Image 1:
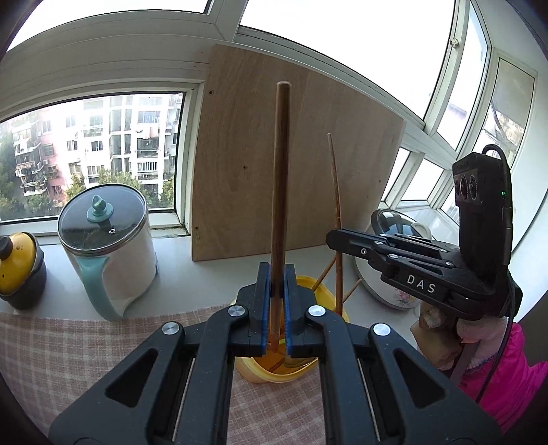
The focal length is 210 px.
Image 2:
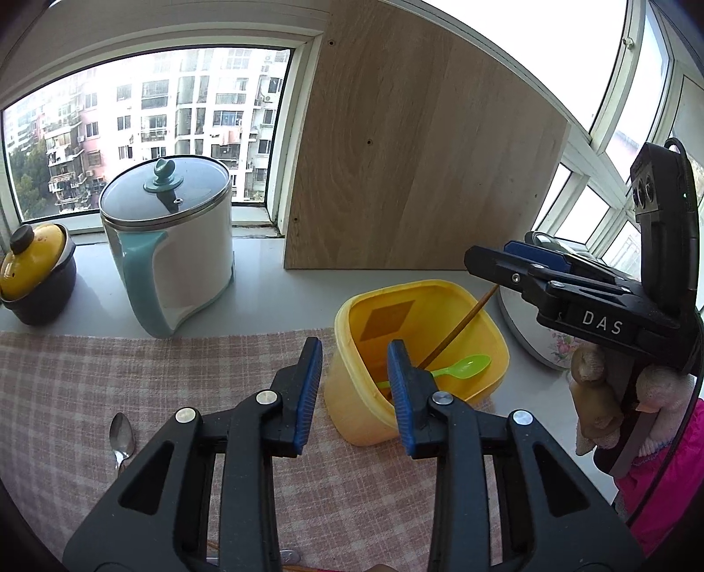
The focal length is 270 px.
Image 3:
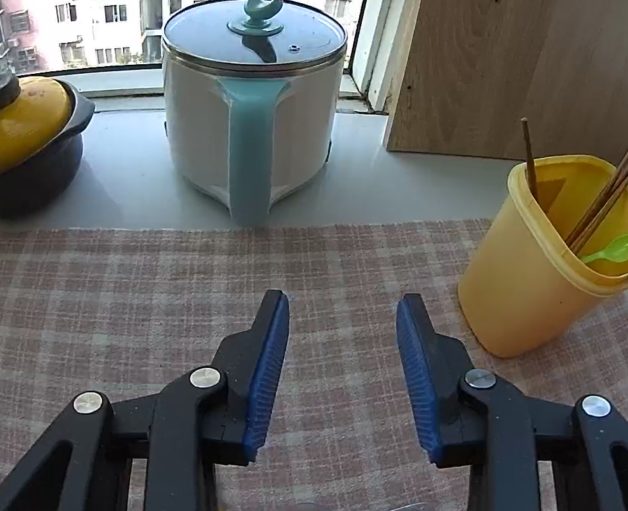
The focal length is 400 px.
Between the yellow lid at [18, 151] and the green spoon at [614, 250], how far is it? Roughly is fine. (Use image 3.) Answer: around 0.53 meters
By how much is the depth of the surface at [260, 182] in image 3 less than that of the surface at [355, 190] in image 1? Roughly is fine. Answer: 0.25 meters
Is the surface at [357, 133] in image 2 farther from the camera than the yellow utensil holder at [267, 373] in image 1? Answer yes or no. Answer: yes
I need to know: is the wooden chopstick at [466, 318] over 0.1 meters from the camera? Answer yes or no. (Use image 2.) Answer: yes
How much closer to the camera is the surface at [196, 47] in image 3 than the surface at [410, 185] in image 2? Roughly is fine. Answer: 0.11 meters
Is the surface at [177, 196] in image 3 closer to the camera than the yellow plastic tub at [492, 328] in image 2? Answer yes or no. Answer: no
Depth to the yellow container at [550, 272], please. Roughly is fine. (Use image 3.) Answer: around 0.22 meters
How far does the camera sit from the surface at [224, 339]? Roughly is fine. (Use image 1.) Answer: around 0.06 meters
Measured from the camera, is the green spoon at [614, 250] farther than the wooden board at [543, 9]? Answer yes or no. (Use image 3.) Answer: no
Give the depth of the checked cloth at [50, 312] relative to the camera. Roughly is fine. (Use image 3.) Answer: around 0.28 meters
